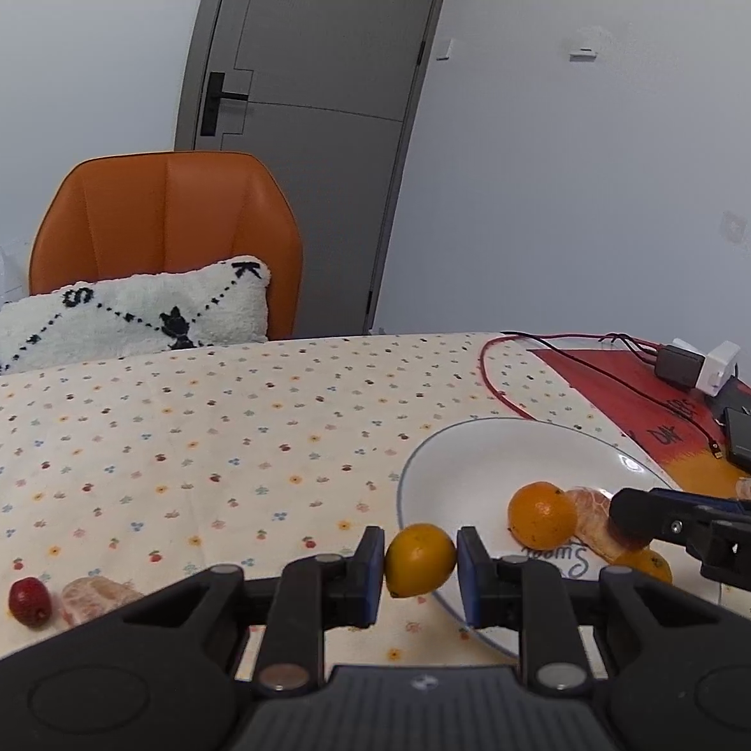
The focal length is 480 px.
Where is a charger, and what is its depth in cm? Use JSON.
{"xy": [693, 369], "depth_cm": 55.6}
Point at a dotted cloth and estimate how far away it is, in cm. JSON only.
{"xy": [175, 446], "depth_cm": 29.5}
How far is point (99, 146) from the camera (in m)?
1.102
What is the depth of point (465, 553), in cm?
12.6
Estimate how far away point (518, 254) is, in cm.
124.2
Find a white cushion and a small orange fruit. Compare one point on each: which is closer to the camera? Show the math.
White cushion: pixel (129, 319), depth ≈ 58.3 cm
Small orange fruit: pixel (420, 560), depth ≈ 13.2 cm
Comparison: 13.2 < 58.3
Closer to the camera: small orange fruit
